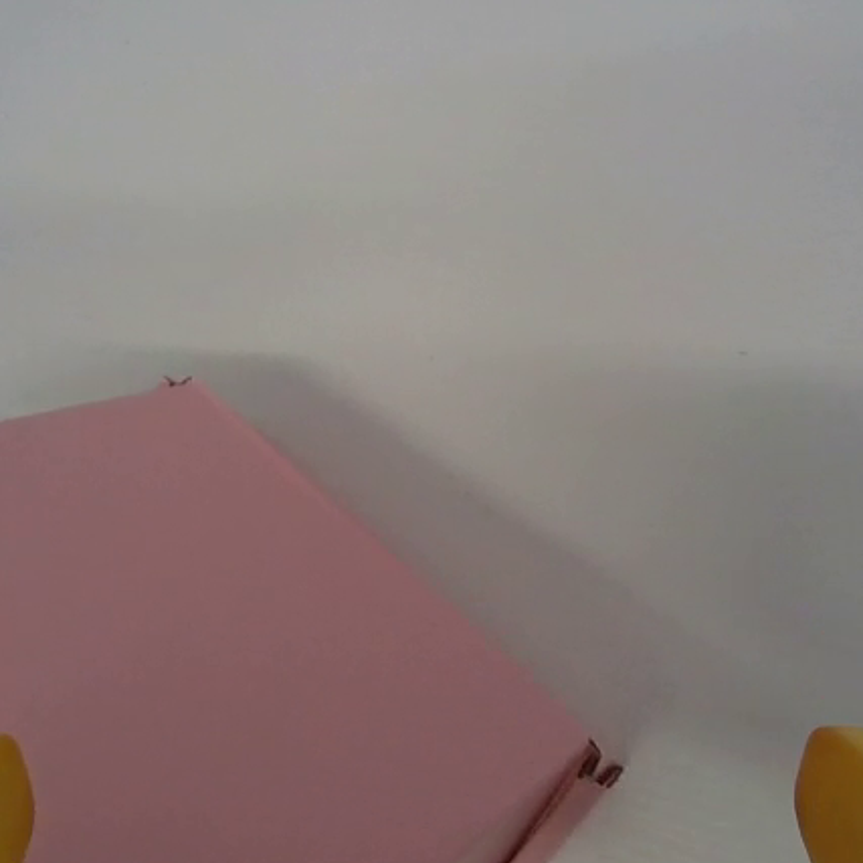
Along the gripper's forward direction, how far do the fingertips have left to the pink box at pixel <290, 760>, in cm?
4.1

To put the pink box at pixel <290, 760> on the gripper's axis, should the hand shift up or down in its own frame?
down

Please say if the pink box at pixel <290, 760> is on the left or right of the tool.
left

